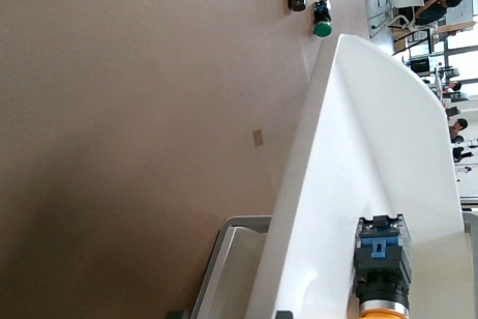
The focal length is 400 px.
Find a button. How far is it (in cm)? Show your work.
Position in the image: (383, 285)
Opposite edges: (353, 283), (410, 281)
Apparent span = √((410 - 353)² + (283 - 281)²) = 57 px
Real span ≈ 3.8 cm
Depth = focal length · real span / apparent span = 400 · 3.8 / 57 = 26.7 cm
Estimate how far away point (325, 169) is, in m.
0.27
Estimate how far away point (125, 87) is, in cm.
36.2
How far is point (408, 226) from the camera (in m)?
0.39
